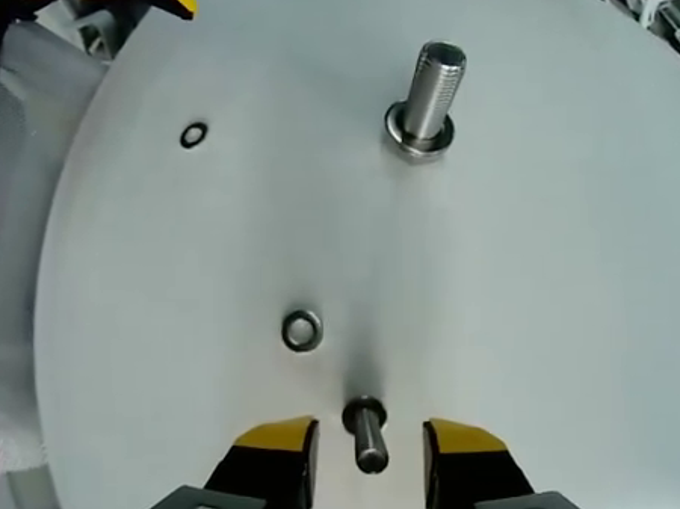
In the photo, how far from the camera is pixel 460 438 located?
0.258ft

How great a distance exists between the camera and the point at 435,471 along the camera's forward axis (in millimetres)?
68

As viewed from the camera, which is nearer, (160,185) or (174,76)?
(160,185)

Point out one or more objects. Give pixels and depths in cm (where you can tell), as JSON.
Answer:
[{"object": "small dark bolt", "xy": [363, 432]}, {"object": "large upright bolt", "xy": [423, 101], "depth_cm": 12.4}]

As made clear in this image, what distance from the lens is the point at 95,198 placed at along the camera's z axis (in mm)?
169

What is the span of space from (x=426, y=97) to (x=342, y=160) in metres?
0.058

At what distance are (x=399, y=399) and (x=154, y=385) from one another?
4.90 inches

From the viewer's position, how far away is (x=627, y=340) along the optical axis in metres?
0.133

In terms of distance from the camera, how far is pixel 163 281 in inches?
5.95

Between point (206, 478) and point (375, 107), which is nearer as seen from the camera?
point (206, 478)

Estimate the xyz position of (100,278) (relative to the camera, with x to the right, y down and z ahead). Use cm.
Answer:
(-14.4, 1.1, 15.4)

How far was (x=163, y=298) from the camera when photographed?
0.149 metres

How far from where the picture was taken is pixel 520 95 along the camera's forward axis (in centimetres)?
17.8

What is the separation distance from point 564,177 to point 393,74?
0.125 meters

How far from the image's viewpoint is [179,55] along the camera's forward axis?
7.86 inches

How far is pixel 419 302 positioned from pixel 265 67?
0.178 meters

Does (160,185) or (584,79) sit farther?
(584,79)

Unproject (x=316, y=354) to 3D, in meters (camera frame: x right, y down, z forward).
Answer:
(-0.011, 0.045, 0.140)
